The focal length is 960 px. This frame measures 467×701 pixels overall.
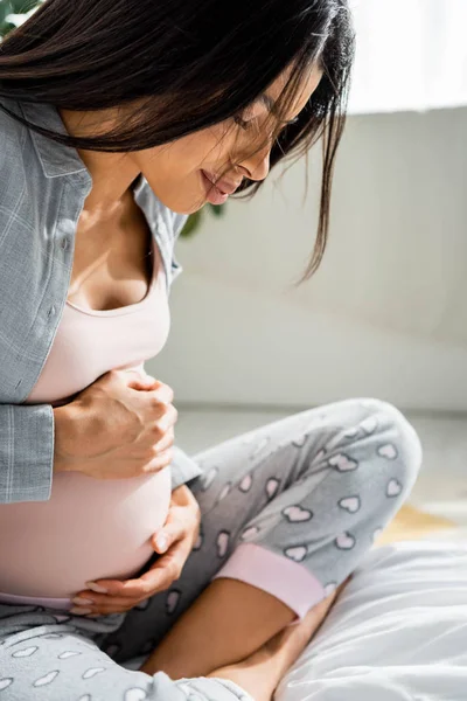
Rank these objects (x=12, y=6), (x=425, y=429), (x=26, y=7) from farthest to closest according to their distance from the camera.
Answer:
(x=425, y=429) > (x=12, y=6) > (x=26, y=7)

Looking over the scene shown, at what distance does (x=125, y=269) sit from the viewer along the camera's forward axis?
105 cm

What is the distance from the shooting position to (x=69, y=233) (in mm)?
911

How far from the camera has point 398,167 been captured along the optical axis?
2.42m

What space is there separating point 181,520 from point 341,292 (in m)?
1.52

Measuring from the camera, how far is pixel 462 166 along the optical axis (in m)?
2.39

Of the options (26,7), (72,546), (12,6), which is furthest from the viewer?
(12,6)

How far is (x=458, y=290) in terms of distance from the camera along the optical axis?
244 cm

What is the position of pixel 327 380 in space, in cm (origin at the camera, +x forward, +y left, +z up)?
(253, -25, -8)

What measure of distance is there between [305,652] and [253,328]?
156 cm

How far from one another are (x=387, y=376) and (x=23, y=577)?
168 cm

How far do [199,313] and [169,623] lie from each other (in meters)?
1.54

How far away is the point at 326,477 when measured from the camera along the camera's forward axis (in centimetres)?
108

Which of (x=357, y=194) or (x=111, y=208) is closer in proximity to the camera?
(x=111, y=208)

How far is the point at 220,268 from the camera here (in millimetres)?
2541

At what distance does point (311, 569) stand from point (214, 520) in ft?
0.45

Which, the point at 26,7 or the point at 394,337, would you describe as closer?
the point at 26,7

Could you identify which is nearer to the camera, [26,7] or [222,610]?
[222,610]

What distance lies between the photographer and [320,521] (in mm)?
1051

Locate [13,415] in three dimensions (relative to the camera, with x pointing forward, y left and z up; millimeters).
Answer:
(862, 197, -58)

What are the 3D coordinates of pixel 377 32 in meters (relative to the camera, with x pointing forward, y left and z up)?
(2.40, -0.36, 0.79)

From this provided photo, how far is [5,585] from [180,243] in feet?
5.51

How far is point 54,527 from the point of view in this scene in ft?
3.04
